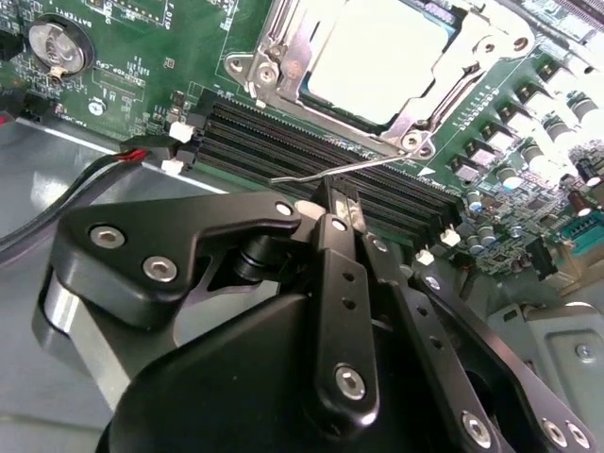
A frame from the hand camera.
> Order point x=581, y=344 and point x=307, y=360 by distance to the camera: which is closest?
Point x=307, y=360
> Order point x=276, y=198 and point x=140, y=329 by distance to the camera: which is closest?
Point x=140, y=329
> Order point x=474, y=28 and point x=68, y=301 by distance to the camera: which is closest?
Point x=68, y=301
